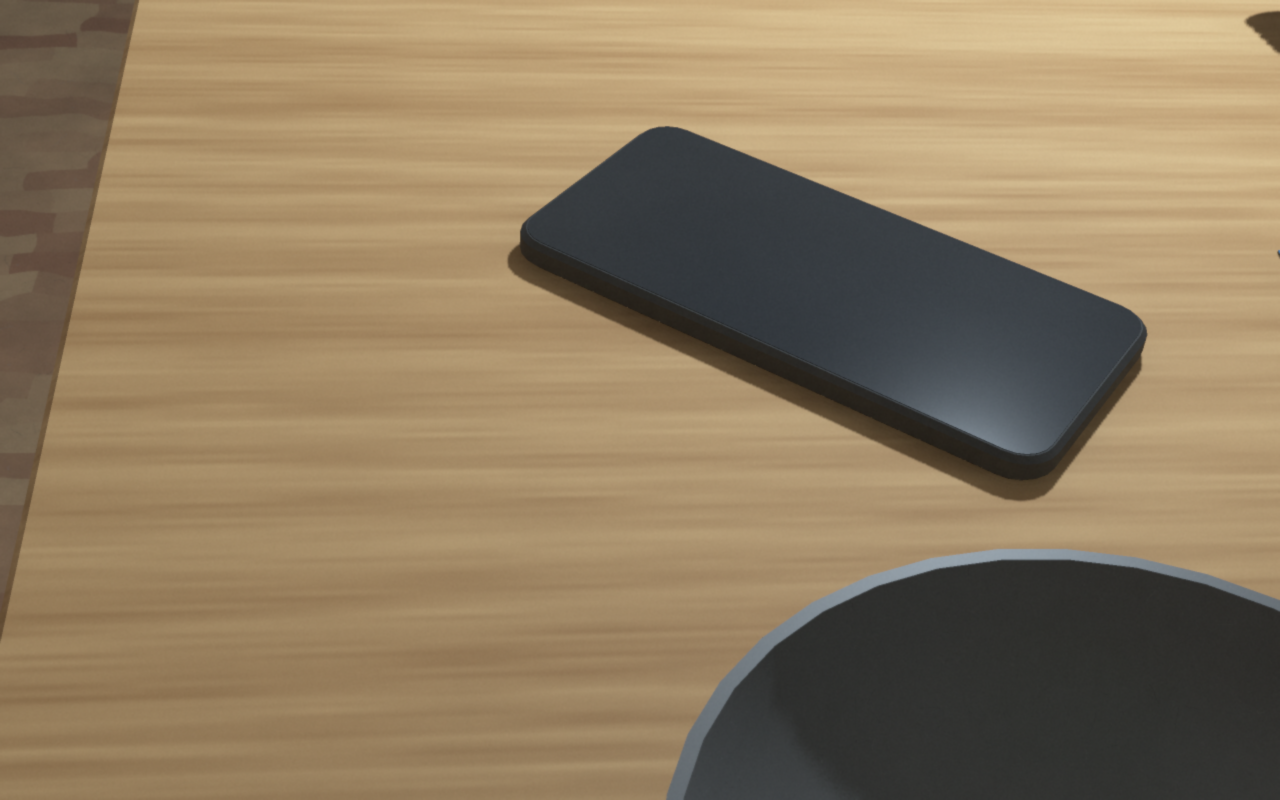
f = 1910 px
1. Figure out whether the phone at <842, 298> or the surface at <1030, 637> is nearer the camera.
the surface at <1030, 637>
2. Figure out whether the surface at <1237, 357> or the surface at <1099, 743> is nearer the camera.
the surface at <1099, 743>
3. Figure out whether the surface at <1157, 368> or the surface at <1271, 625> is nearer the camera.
the surface at <1271, 625>
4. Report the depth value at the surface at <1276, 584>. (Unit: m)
roughly 0.44 m
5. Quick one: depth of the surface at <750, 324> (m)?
roughly 0.49 m
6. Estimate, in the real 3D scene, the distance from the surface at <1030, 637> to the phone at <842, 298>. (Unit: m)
roughly 0.14 m
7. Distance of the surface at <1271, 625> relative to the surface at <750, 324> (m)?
roughly 0.16 m
